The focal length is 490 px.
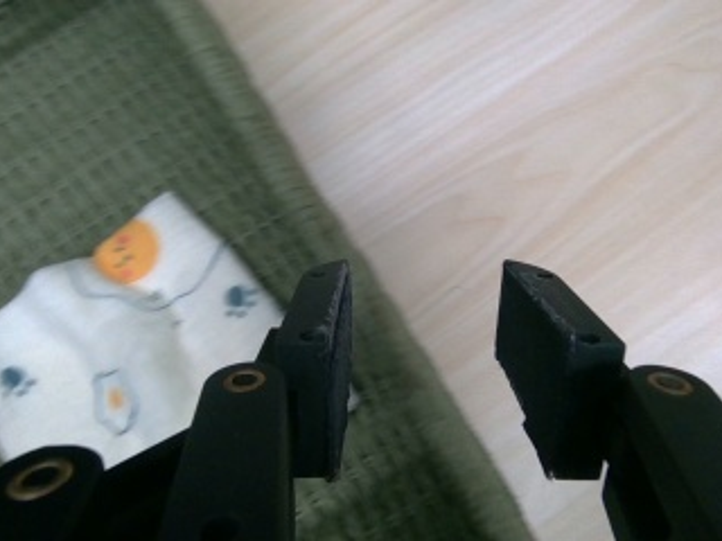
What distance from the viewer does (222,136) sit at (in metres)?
0.259

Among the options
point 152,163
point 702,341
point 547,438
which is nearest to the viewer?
point 547,438

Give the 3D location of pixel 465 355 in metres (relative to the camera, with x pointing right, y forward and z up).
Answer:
(0.052, 0.240, -0.042)

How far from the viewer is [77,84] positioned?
27.1 cm

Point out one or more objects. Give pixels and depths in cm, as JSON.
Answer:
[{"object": "table", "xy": [628, 145], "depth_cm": 24.2}, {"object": "white cloth", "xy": [118, 327], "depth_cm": 24.0}, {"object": "basket wall", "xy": [278, 192], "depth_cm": 25.6}]

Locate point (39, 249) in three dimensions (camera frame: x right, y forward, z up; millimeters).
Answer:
(-169, 264, 11)

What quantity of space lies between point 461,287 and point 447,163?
0.064 meters

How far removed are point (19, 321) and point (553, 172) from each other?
27.6 cm

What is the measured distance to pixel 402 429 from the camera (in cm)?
23.5

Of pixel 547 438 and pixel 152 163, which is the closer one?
pixel 547 438

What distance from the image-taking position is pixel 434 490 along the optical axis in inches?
9.04

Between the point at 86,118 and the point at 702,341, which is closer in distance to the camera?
the point at 702,341

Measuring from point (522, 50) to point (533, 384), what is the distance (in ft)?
0.730

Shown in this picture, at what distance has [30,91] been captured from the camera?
27.4 cm

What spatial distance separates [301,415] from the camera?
3.05 inches

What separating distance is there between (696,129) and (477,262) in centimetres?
13.1

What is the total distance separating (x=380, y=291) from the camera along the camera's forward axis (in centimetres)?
24.4

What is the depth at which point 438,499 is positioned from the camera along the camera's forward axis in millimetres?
229
